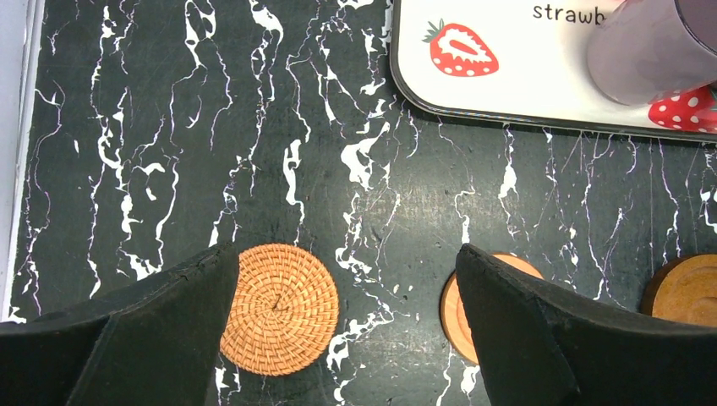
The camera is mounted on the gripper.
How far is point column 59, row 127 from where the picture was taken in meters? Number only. 0.282
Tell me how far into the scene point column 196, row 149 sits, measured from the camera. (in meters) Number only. 0.287
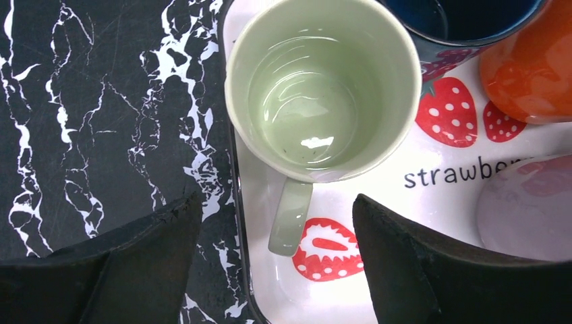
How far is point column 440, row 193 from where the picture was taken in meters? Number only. 0.211
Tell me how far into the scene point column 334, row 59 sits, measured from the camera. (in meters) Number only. 0.169
